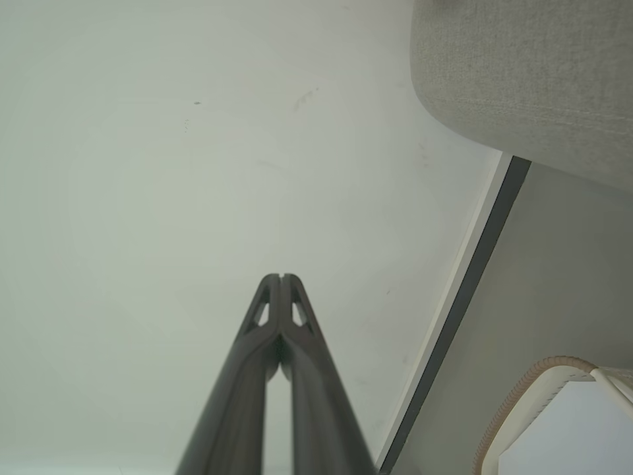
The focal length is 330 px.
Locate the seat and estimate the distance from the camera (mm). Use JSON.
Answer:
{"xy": [564, 86], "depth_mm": 196}

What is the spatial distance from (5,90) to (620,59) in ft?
2.268

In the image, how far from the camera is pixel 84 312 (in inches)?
24.00

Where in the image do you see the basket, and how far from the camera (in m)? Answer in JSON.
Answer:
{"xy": [530, 382], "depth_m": 0.413}

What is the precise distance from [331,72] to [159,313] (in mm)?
555

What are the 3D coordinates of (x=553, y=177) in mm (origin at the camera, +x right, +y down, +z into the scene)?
(402, -101, 585)

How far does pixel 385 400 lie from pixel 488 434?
42.3cm

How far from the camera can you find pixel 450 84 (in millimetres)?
309

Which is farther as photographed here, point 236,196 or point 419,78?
point 236,196

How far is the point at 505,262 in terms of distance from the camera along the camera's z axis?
67.2 cm

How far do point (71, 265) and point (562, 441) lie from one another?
0.827 metres

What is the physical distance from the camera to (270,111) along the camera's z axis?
20.45 inches

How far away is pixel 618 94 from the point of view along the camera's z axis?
6.56 inches

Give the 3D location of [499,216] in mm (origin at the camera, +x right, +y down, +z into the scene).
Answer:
(345, -39, 645)

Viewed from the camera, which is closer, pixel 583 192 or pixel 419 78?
pixel 419 78

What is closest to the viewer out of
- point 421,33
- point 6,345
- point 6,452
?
point 421,33

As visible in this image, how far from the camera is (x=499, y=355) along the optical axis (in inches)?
25.95

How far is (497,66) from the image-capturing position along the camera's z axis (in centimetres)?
24.4

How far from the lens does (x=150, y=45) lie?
45.9 centimetres
